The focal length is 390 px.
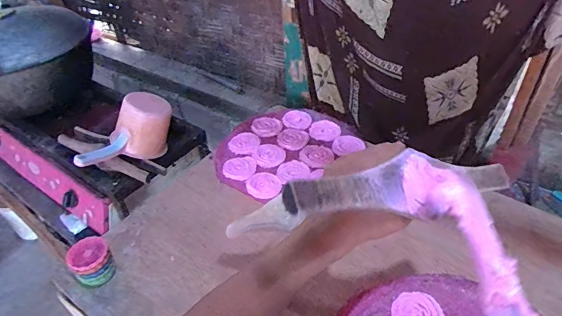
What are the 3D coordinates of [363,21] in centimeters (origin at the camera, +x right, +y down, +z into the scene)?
(16.6, -27.6, 78.0)

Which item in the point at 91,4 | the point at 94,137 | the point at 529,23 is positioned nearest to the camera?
the point at 529,23

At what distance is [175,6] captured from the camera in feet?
4.644

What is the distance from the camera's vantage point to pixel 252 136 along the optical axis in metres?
0.933

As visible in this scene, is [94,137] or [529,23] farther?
[94,137]

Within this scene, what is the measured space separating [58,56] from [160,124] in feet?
1.430

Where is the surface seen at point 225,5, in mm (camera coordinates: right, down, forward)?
(-174, -476, 1206)

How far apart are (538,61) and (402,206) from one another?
532 mm

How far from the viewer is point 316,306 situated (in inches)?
24.44

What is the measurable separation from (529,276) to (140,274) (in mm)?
663

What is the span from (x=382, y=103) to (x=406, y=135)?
0.092m

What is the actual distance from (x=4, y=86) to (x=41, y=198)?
333 mm

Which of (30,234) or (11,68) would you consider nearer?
(11,68)

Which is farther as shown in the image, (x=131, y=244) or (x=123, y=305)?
(x=131, y=244)

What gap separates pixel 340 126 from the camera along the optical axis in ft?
3.155

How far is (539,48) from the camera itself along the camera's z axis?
632 mm

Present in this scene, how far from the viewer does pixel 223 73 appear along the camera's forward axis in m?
1.375

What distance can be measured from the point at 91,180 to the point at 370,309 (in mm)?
731

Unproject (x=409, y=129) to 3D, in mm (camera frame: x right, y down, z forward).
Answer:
(285, -63, 860)

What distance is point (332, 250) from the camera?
1.292 feet

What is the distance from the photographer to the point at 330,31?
33.08 inches

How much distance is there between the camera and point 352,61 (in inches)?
33.73

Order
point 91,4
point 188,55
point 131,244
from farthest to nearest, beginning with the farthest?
point 91,4, point 188,55, point 131,244
